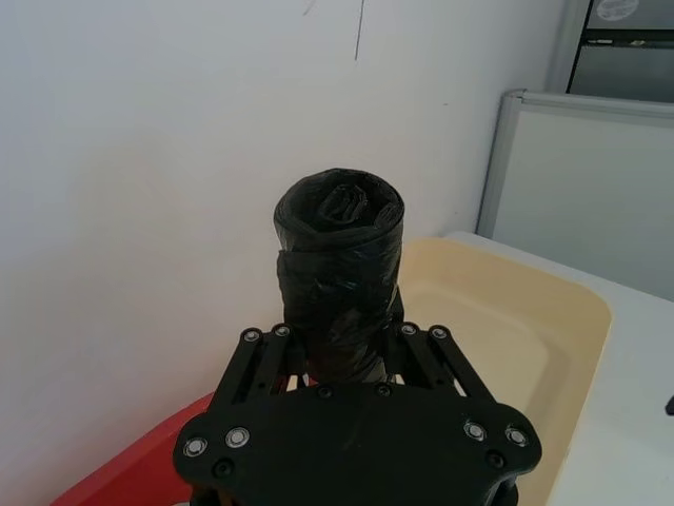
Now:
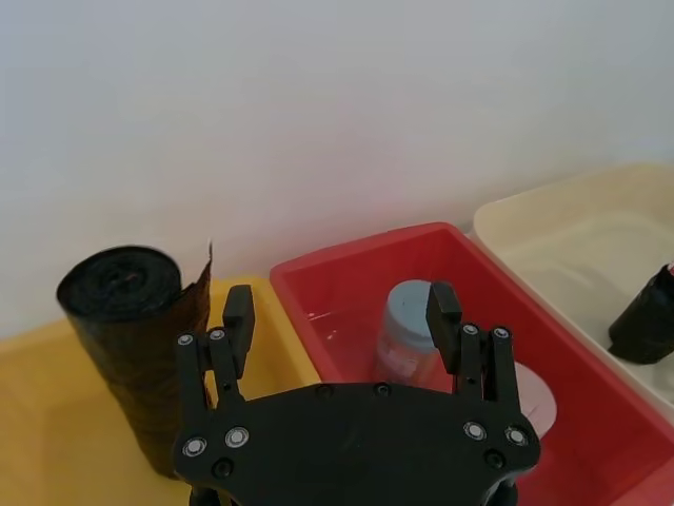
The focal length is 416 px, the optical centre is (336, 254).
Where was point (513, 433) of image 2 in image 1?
on the gripper
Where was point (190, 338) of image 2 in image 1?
on the gripper
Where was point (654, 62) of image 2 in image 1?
[388, 159]
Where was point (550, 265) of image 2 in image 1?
hidden
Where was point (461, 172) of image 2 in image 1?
[234, 311]
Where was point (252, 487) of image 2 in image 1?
on the gripper
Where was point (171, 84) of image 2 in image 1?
out of view
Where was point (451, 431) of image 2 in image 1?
on the gripper
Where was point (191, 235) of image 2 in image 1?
out of view
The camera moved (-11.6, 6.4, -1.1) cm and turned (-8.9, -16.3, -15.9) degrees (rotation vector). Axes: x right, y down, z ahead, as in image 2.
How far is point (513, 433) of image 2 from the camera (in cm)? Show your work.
Same point in image 1: it moves with the camera, so can't triangulate
Estimated depth ≈ 10.9 cm
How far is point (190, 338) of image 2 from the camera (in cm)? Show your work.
Same point in image 1: it moves with the camera, so can't triangulate
Estimated depth ≈ 14.4 cm
